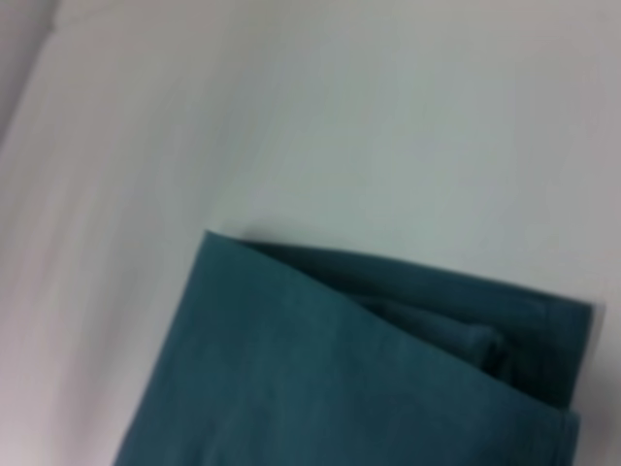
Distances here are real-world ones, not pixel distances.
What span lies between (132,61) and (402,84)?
403 millimetres

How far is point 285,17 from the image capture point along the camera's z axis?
1.556ft

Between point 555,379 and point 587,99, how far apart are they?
0.423 feet

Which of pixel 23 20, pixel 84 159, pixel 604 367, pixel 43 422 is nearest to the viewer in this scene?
pixel 604 367

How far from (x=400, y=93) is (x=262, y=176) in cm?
12.0

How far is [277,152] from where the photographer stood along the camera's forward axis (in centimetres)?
42.1

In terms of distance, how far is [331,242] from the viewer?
1.166 ft

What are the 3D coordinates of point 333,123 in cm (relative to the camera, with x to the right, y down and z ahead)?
(1.1, -7.4, 39.1)

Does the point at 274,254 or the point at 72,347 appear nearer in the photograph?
the point at 274,254

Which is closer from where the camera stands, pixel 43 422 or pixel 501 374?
pixel 501 374

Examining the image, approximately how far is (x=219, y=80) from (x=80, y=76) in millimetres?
329

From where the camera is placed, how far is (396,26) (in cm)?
38.1

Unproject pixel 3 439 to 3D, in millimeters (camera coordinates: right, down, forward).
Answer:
(-296, 193, 560)

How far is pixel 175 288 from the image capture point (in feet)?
1.478

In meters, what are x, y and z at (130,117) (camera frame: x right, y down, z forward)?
(-0.191, -0.121, 0.610)

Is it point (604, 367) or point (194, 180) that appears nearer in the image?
point (604, 367)

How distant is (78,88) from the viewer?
0.741 meters

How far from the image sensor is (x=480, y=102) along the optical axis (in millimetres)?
315

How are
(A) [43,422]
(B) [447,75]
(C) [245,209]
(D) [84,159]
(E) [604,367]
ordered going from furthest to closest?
(D) [84,159] > (A) [43,422] > (C) [245,209] > (B) [447,75] > (E) [604,367]

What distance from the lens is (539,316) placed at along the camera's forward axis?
0.821ft

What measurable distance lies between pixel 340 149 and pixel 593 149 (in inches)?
6.20

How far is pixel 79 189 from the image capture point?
2.092 ft

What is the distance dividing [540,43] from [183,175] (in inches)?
11.97
